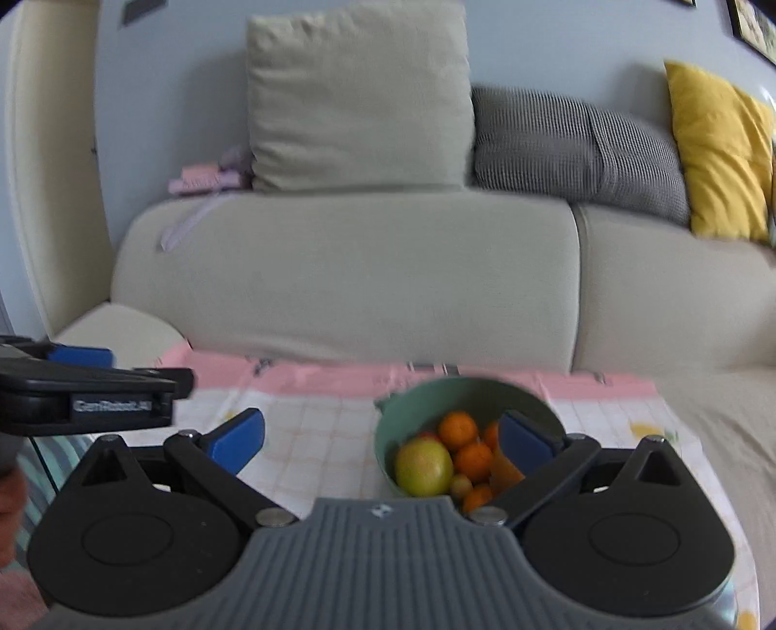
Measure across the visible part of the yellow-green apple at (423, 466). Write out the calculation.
Physical size ≈ 6.0 cm
Endpoints: (394, 469), (453, 464)
Size in pixels = √((453 - 394)² + (469 - 464)²) = 59 px
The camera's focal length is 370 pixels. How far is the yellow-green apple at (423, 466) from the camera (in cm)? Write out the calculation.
Depth = focal length · physical size / size in pixels = 370 · 6.0 / 59 = 37.6 cm
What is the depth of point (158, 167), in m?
0.801
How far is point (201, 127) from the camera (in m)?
0.745
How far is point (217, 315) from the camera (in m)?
0.645
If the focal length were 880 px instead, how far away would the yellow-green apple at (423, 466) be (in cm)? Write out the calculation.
Depth = focal length · physical size / size in pixels = 880 · 6.0 / 59 = 89.5 cm
